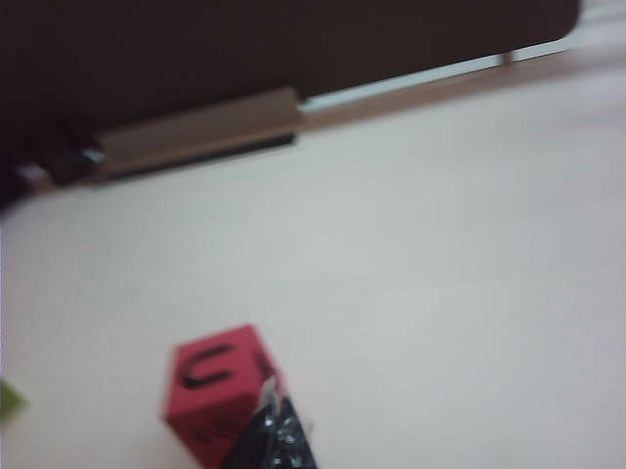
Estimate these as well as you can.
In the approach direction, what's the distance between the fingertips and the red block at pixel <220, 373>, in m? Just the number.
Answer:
0.103
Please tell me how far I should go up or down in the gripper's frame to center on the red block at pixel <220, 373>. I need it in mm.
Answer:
110 down
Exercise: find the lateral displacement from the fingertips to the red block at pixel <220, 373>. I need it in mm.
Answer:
46 left
